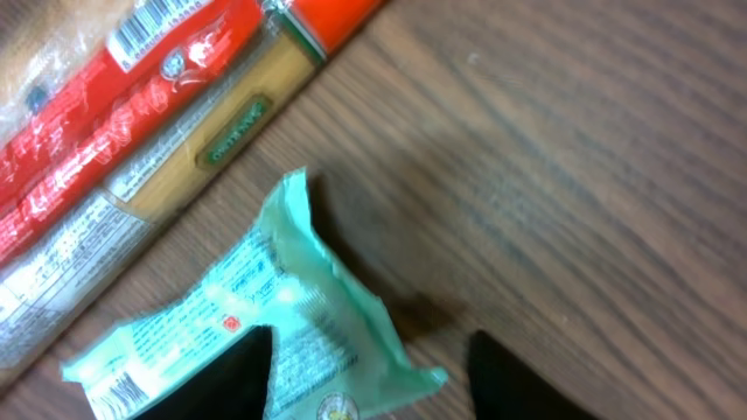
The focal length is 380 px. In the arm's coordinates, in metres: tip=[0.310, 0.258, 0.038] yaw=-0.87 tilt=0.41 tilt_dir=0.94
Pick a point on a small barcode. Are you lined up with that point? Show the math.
Small barcode: pixel (120, 401)
Going straight down, the gripper lands at: (376, 322)
Gap right in the picture ≈ -0.092 m
Gap up in the picture ≈ -0.035 m
Picture right, in the arm's axes = (cos(yaw), sin(yaw)) = (cos(-0.87), sin(-0.87)) = (0.645, -0.764)
Picture up, in the arm's axes = (-sin(yaw), cos(yaw)) = (0.764, 0.645)
Move = gap right · picture right + gap up · picture up = -0.092 · (0.645, -0.764) + (-0.035) · (0.764, 0.645) = (-0.086, 0.048) m
New position = tip + move = (0.310, 0.258) + (-0.086, 0.048) = (0.224, 0.306) m
Distance to move = √((-0.086)² + 0.048²) = 0.098 m
Lined up (within 0.02 m)? 0.098 ≥ 0.02, so no
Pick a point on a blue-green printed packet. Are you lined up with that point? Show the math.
Blue-green printed packet: pixel (281, 285)
Going straight down, the gripper lands at: (376, 322)
Gap right in the picture ≈ -0.029 m
Gap up in the picture ≈ 0.011 m
Picture right, in the arm's axes = (cos(yaw), sin(yaw)) = (cos(-0.87), sin(-0.87)) = (0.645, -0.764)
Picture up, in the arm's axes = (-sin(yaw), cos(yaw)) = (0.764, 0.645)
Move = gap right · picture right + gap up · picture up = -0.029 · (0.645, -0.764) + 0.011 · (0.764, 0.645) = (-0.010, 0.029) m
New position = tip + move = (0.310, 0.258) + (-0.010, 0.029) = (0.300, 0.287) m
Distance to move = √((-0.010)² + 0.029²) = 0.031 m
Lined up (within 0.02 m)? 0.031 ≥ 0.02, so no
